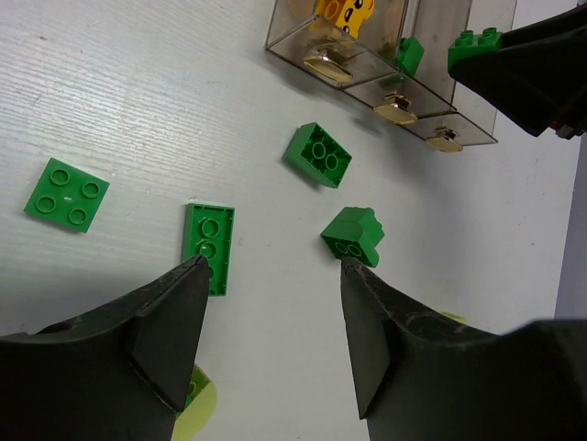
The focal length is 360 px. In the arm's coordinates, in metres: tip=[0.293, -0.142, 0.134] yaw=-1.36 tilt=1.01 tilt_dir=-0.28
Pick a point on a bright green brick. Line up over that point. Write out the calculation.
Bright green brick: pixel (208, 222)
Spot straight below the gripper: (173, 242)
Error right in the image ≈ 0.022 m
Error up in the image ≈ 0.013 m
Image right, in the arm's axes = (cos(yaw), sin(yaw)) = (cos(-1.36), sin(-1.36)) = (0.209, -0.978)
Image up, in the arm's axes = (-sin(yaw), cos(yaw)) = (0.978, 0.209)
Move = error right · image right + error up · image up = 0.022 · (0.209, -0.978) + 0.013 · (0.978, 0.209) = (0.017, -0.019) m
Goal = tip + move = (0.293, -0.142) + (0.017, -0.019) = (0.310, -0.161) m
Distance to move = √(0.017² + (-0.019)²) = 0.025 m
Lined up before the move (within 0.02 m)? 0.025 ≥ 0.02, so no
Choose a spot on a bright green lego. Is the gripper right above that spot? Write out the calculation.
Bright green lego: pixel (315, 153)
Spot straight below the gripper: (173, 242)
Error right in the image ≈ 0.110 m
Error up in the image ≈ 0.068 m
Image right, in the arm's axes = (cos(yaw), sin(yaw)) = (cos(-1.36), sin(-1.36)) = (0.209, -0.978)
Image up, in the arm's axes = (-sin(yaw), cos(yaw)) = (0.978, 0.209)
Move = error right · image right + error up · image up = 0.110 · (0.209, -0.978) + 0.068 · (0.978, 0.209) = (0.089, -0.093) m
Goal = tip + move = (0.293, -0.142) + (0.089, -0.093) = (0.382, -0.235) m
Distance to move = √(0.089² + (-0.093)²) = 0.129 m
Lined up (within 0.02 m)? 0.129 ≥ 0.02, so no
